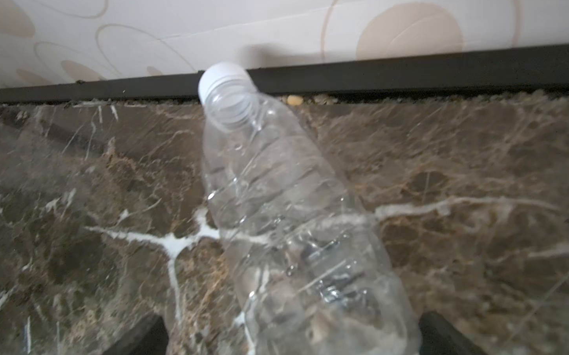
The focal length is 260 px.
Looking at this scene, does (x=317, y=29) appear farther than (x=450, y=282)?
Yes

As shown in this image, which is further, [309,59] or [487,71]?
[309,59]

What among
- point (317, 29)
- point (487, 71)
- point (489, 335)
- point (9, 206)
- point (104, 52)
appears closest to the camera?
point (489, 335)

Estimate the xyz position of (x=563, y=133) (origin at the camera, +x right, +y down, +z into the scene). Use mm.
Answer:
(112, -17, 102)

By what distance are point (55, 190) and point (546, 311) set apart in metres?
0.349

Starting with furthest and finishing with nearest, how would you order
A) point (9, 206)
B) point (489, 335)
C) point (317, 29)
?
1. point (9, 206)
2. point (317, 29)
3. point (489, 335)

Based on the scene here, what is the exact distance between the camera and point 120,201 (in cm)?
20.8

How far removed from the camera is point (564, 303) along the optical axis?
0.300 feet

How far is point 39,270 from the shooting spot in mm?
233

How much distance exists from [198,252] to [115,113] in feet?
0.511

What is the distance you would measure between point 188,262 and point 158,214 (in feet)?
0.143

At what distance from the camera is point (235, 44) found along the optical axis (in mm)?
194

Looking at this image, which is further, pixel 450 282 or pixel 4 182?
pixel 4 182

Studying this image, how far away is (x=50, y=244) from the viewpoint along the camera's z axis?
235mm

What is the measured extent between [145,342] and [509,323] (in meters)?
0.130

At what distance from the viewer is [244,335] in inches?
5.52

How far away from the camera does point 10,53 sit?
0.985 feet

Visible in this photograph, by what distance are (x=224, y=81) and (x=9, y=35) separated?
27.1 centimetres

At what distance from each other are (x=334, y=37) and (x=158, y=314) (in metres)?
0.195

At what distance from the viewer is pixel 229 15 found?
0.173 meters

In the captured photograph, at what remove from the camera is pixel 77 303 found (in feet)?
0.662

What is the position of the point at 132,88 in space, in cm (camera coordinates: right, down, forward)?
(-15.2, -8.4, 26.9)

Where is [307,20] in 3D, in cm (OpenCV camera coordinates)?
(1.4, -8.9, 15.9)
